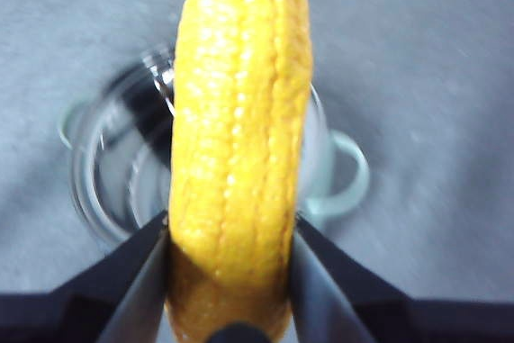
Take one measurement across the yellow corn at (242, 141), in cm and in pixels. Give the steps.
Physical size ≈ 3.4 cm
Opposite edges: (171, 139), (301, 143)
Size in the image = √((301 − 171)² + (143 − 139)²) = 130 px
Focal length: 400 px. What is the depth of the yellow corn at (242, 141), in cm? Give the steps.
Depth = focal length × physical size ÷ size in the image = 400 × 3.4 ÷ 130 = 10.5 cm
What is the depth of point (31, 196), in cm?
53.6
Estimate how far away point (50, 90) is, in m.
0.633
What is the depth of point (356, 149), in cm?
34.6
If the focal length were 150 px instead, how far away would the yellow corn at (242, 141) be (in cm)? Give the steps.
Depth = focal length × physical size ÷ size in the image = 150 × 3.4 ÷ 130 = 3.9 cm
